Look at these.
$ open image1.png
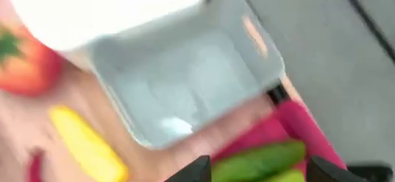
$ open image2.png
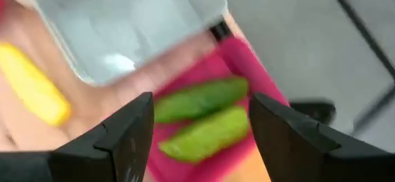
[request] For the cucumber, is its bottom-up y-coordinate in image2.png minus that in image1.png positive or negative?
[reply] Positive
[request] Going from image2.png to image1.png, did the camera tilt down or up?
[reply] Up
